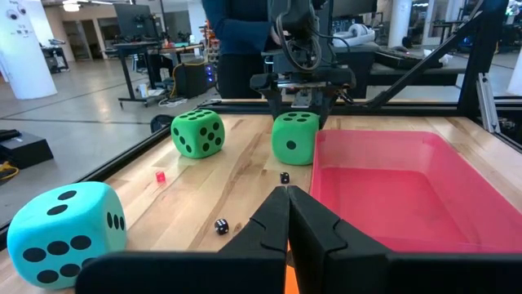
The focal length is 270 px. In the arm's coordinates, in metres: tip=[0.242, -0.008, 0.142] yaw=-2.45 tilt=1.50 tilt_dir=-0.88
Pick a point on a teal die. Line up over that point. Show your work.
Teal die: at (68, 225)
Going straight down, the gripper lands: below the image
Offset right in the image ≈ -0.196 m
Offset up in the image ≈ 0.100 m
Image right, in the arm's axes = (cos(yaw), sin(yaw)) = (cos(-2.45), sin(-2.45)) = (-0.770, -0.638)
Image up, in the arm's axes = (-sin(yaw), cos(yaw)) = (0.638, -0.770)
Move = offset right × image right + offset up × image up = -0.196 × (-0.770, -0.638) + 0.100 × (0.638, -0.770) = (0.215, 0.048) m
Target = tip + move = (0.242, -0.008) + (0.215, 0.048) = (0.457, 0.040) m
Length of the move = √(0.215² + 0.048²) = 0.220 m
Lined up already (within 0.02 m)? 0.220 ≥ 0.02, so no
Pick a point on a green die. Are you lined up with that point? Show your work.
Green die: at (196, 127)
Going straight down, the gripper lands: below the image
Offset right in the image ≈ -0.142 m
Offset up in the image ≈ 0.379 m
Image right, in the arm's axes = (cos(yaw), sin(yaw)) = (cos(-2.45), sin(-2.45)) = (-0.770, -0.638)
Image up, in the arm's axes = (-sin(yaw), cos(yaw)) = (0.638, -0.770)
Move = offset right × image right + offset up × image up = -0.142 × (-0.770, -0.638) + 0.379 × (0.638, -0.770) = (0.351, -0.201) m
Target = tip + move = (0.242, -0.008) + (0.351, -0.201) = (0.593, -0.209) m
Length of the move = √(0.351² + (-0.201)²) = 0.404 m
Lined up (within 0.02 m)? 0.404 ≥ 0.02, so no
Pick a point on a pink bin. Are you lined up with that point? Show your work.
Pink bin: at (394, 180)
Going straight down, the gripper lands: below the image
Offset right in the image ≈ 0.188 m
Offset up in the image ≈ 0.268 m
Image right, in the arm's axes = (cos(yaw), sin(yaw)) = (cos(-2.45), sin(-2.45)) = (-0.770, -0.638)
Image up, in the arm's axes = (-sin(yaw), cos(yaw)) = (0.638, -0.770)
Move = offset right × image right + offset up × image up = 0.188 × (-0.770, -0.638) + 0.268 × (0.638, -0.770) = (0.026, -0.326) m
Target = tip + move = (0.242, -0.008) + (0.026, -0.326) = (0.268, -0.334) m
Length of the move = √(0.026² + (-0.326)²) = 0.327 m
Lined up (within 0.02 m)? 0.327 ≥ 0.02, so no
